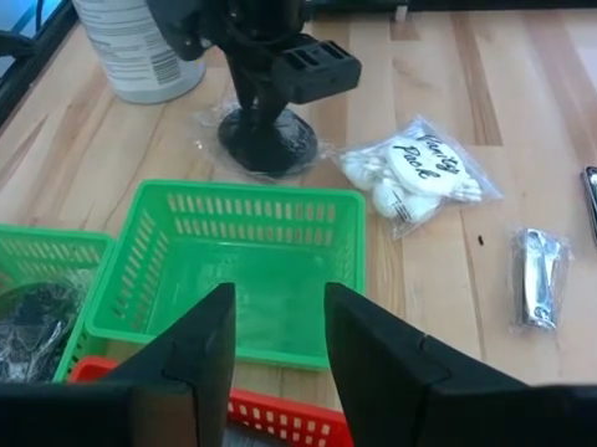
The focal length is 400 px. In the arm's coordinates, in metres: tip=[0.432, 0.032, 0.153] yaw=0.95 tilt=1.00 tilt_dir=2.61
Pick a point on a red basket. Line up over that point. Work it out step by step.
Red basket: at (305, 424)
Going straight down, the gripper lands at: (300, 399)
Offset right in the image ≈ 0.001 m
Offset up in the image ≈ -0.010 m
Image right, in the arm's axes = (cos(yaw), sin(yaw)) = (cos(0.95), sin(0.95)) = (0.582, 0.813)
Image up, in the arm's axes = (-sin(yaw), cos(yaw)) = (-0.813, 0.582)
Move = offset right × image right + offset up × image up = 0.001 × (0.582, 0.813) + (-0.010) × (-0.813, 0.582) = (0.009, -0.005) m
Target = tip + move = (0.432, 0.032) + (0.009, -0.005) = (0.441, 0.027) m
Distance to move = √(0.009² + (-0.005)²) = 0.010 m
Lined up before the move (within 0.02 m)? 0.010 < 0.02, so yes
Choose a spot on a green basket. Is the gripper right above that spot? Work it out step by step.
Green basket: at (266, 237)
Going straight down, the gripper lands at: (300, 399)
Offset right in the image ≈ -0.017 m
Offset up in the image ≈ 0.124 m
Image right, in the arm's axes = (cos(yaw), sin(yaw)) = (cos(0.95), sin(0.95)) = (0.582, 0.813)
Image up, in the arm's axes = (-sin(yaw), cos(yaw)) = (-0.813, 0.582)
Move = offset right × image right + offset up × image up = -0.017 × (0.582, 0.813) + 0.124 × (-0.813, 0.582) = (-0.111, 0.058) m
Target = tip + move = (0.432, 0.032) + (-0.111, 0.058) = (0.321, 0.090) m
Distance to move = √((-0.111)² + 0.058²) = 0.125 m
Lined up (within 0.02 m)? 0.125 ≥ 0.02, so no
